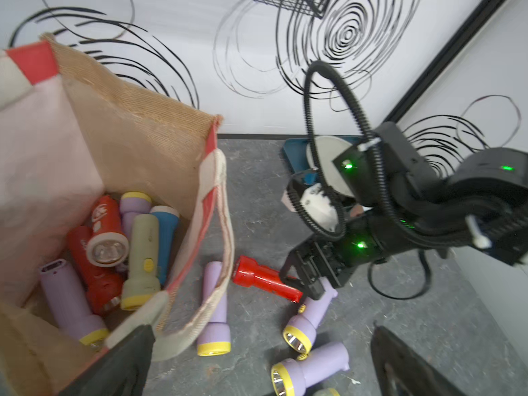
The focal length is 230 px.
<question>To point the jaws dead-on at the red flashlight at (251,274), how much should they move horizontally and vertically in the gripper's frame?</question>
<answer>1.6 cm left; 17.0 cm down</answer>
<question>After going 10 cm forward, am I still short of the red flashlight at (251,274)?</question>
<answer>yes</answer>
